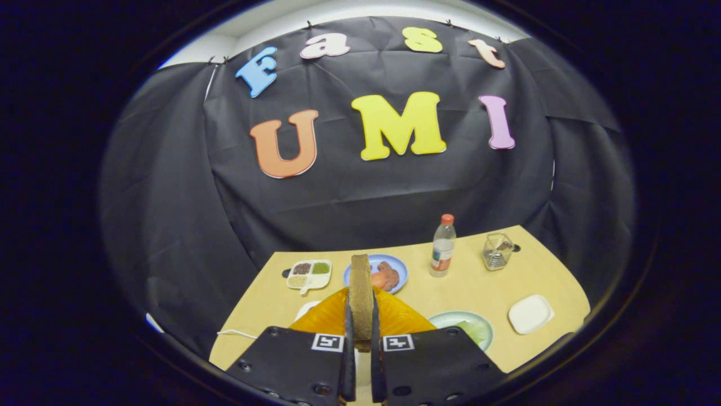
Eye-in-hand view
Operator: Camera-to-red-capped bottle at <443, 245> range?
Robot: 18.2 inches.
Operator: Quick one: depth of the pale green plate at <450, 317>?
Robot: The camera is 12.7 inches from the pale green plate at <450, 317>.
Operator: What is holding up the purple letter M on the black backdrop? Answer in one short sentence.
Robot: The letter M on the backdrop is yellow, not purple.
Operator: The blue plate at <396, 264> or the point at <388, 140>, which one's closer?
Robot: The blue plate at <396, 264> is in front.
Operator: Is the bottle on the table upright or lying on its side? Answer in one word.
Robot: Upright
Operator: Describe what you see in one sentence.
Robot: My gripper is in front of a light wooden table with plates, a divided dish, a bottle and a clear cup, and colorful letters hang on a black backdrop behind it.
